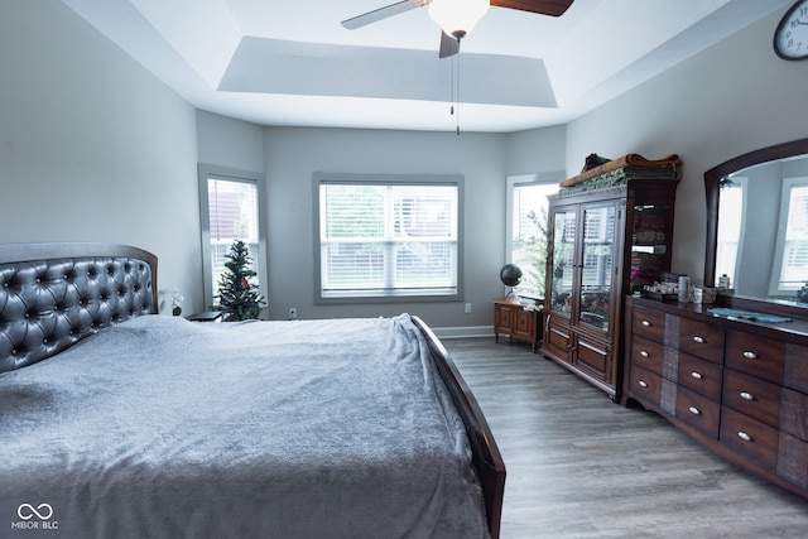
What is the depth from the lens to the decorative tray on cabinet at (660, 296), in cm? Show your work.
Edges: (640, 294), (677, 299)
True size across the line of sight ≈ 28.1 cm
Apparent size = √((677 − 640)² + (299 − 294)²) = 37 px
Focal length ≈ 350 px
Distance from the camera = focal length × true size ÷ apparent size = 350 × 28.1 ÷ 37 = 265.8 cm
